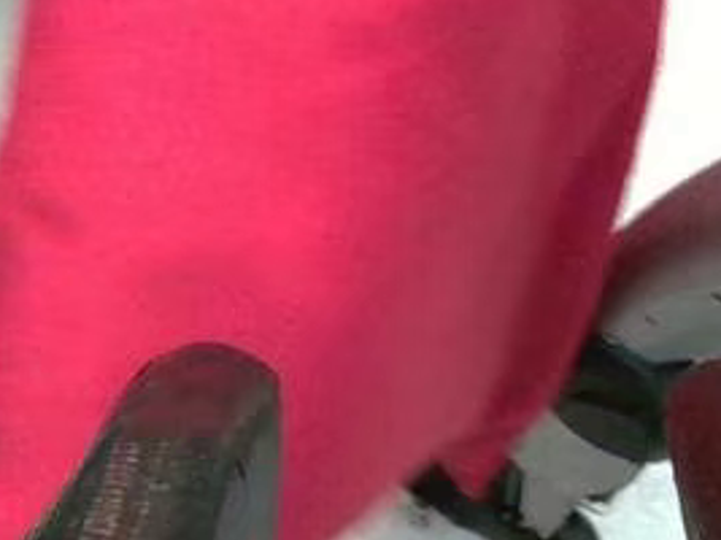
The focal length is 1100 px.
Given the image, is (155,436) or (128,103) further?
(128,103)

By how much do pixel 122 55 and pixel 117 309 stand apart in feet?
0.13

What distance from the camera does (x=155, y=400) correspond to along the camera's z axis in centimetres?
8.5

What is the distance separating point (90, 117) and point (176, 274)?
0.03 metres

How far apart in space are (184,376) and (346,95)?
0.10 metres

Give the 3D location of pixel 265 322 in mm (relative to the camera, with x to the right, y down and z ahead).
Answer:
(-16, 9, 181)

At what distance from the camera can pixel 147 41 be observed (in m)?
0.18

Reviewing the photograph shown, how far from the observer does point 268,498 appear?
0.288ft

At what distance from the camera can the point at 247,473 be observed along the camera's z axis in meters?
0.08

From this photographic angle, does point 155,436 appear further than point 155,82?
No

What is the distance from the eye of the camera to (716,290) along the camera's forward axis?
365 mm

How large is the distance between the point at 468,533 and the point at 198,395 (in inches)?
26.92

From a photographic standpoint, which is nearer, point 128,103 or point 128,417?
point 128,417

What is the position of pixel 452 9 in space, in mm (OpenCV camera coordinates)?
(15, -44, 186)

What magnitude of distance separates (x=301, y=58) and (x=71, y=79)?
0.04 meters

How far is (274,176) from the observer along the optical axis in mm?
178

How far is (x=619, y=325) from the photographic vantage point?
397 millimetres

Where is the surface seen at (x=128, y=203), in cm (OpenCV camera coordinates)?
(-3.7, -1.0, 17.5)

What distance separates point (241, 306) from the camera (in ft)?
0.59

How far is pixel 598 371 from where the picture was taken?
1.332 feet

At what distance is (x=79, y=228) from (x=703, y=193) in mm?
257
